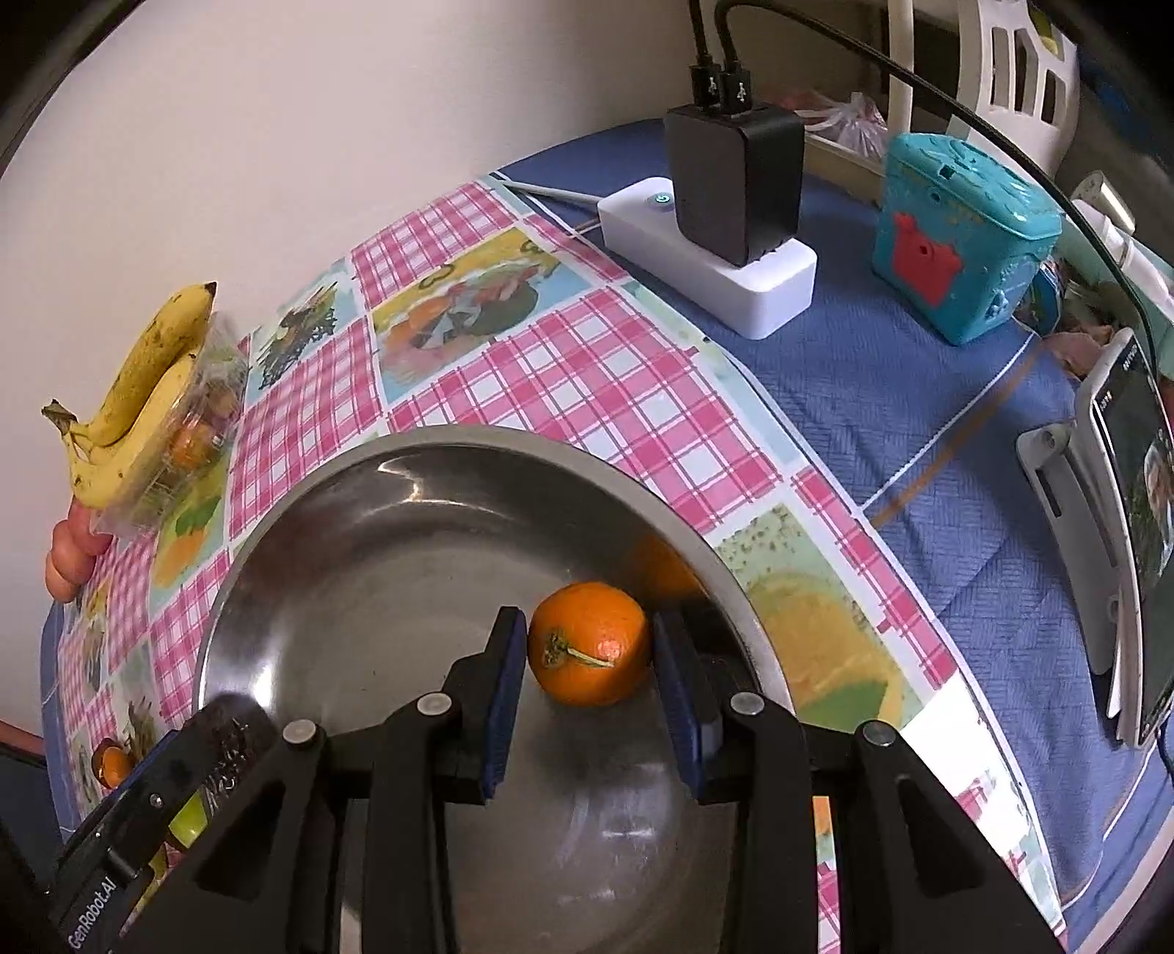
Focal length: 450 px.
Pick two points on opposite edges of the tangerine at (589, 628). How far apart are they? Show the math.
Physical size ≈ 3.3 cm
Endpoints: (589, 581), (589, 706)
Apparent size = 706 - 581 = 125 px
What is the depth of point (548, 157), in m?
0.302
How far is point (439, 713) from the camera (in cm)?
7.3
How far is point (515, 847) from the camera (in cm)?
11.7
